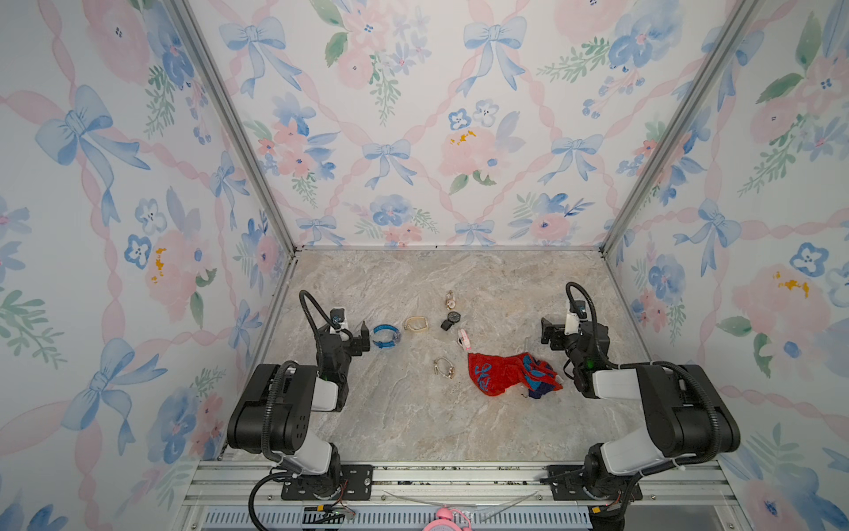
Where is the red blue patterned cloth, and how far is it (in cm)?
(495, 375), 90.8 cm
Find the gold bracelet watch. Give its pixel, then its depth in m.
(443, 366), 0.937 m
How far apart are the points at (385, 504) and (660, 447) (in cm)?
56.3
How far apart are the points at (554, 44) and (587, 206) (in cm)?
52.5
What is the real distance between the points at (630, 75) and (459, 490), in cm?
108.8
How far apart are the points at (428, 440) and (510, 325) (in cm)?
42.0
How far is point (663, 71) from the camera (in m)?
0.809
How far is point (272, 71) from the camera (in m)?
0.817
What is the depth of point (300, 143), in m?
0.958
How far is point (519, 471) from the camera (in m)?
0.789
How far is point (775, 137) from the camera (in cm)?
65.7
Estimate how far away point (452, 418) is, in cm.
85.2
